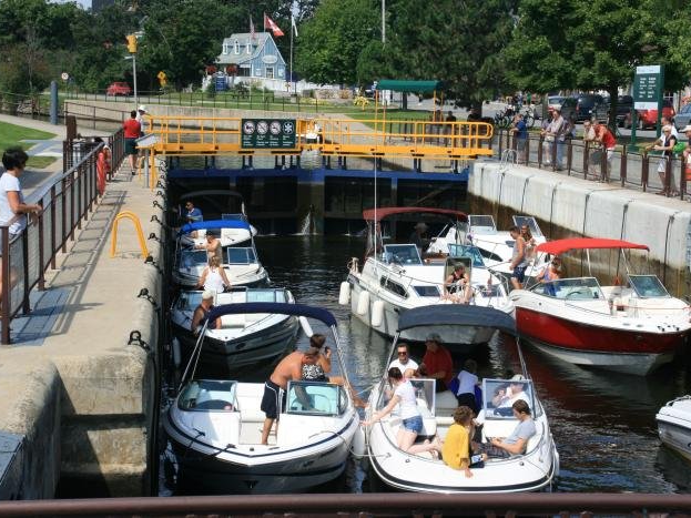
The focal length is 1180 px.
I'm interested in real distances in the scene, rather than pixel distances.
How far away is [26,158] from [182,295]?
9460mm

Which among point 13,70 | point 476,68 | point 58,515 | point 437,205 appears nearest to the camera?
point 58,515

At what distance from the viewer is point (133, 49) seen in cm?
4755

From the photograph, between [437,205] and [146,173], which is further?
[437,205]

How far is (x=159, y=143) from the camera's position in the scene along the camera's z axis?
4140 centimetres

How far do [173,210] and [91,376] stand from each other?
88.1 ft

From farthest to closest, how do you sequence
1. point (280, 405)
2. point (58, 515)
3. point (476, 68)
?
point (476, 68) → point (280, 405) → point (58, 515)

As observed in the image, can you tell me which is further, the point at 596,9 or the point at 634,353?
the point at 596,9

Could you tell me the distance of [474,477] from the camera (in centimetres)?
1299

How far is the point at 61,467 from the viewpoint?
39.8ft

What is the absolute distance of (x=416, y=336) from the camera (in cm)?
2319

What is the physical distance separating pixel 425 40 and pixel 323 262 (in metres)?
26.3

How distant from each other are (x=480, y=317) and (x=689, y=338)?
563 cm

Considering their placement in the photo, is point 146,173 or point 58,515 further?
point 146,173

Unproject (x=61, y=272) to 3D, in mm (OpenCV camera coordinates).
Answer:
(-4392, 206, 18323)

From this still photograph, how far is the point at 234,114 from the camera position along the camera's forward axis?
7478 centimetres

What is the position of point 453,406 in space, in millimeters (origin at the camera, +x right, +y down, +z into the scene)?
(1472, 2018, 16139)

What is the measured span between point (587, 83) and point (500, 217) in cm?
1087

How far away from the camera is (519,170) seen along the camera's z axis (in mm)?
37994

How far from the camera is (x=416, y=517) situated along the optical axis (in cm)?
603

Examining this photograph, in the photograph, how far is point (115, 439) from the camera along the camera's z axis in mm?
12242

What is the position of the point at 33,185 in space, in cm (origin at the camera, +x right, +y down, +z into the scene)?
(-887, -208, 3374)

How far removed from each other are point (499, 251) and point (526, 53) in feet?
66.3
